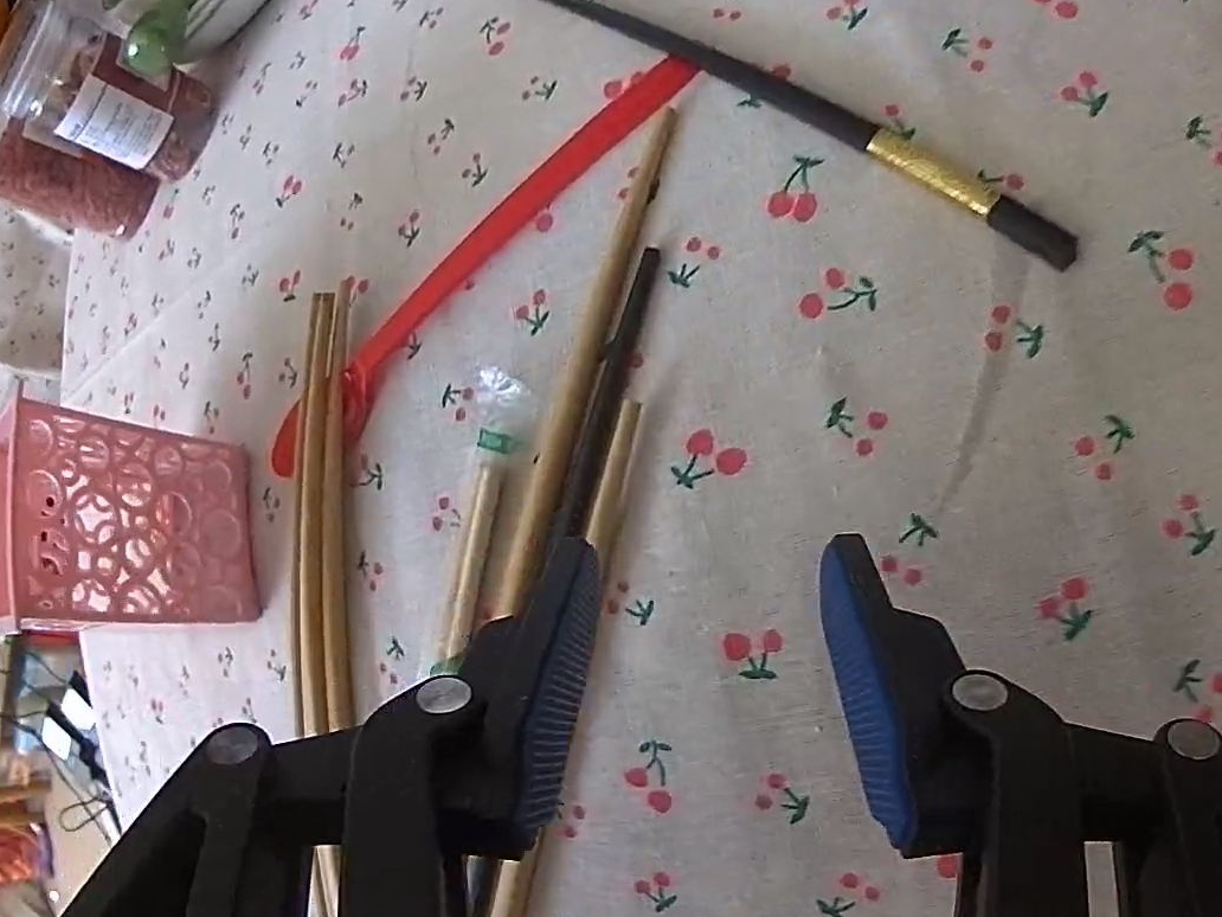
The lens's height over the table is 15 centimeters.
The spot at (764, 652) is 0 centimeters above the table.
